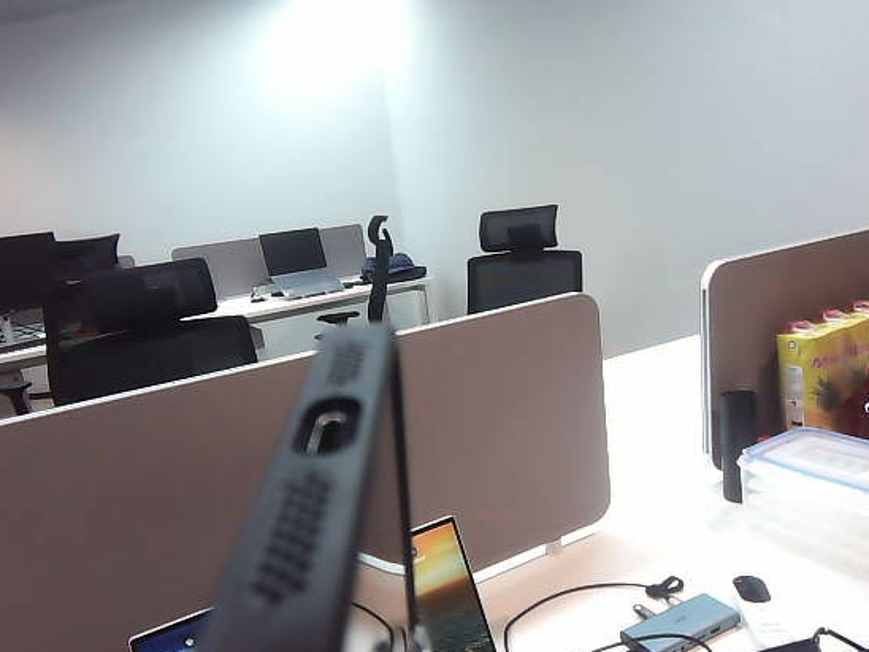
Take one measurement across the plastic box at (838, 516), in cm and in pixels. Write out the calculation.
Real size ≈ 16.7 cm
Edges: (827, 564), (858, 439)
Apparent size = sqrt((858 - 827)^2 + (564 - 439)^2) = 129 px
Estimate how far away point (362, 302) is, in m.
4.073
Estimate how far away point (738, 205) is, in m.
2.659
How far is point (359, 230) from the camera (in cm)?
460.7
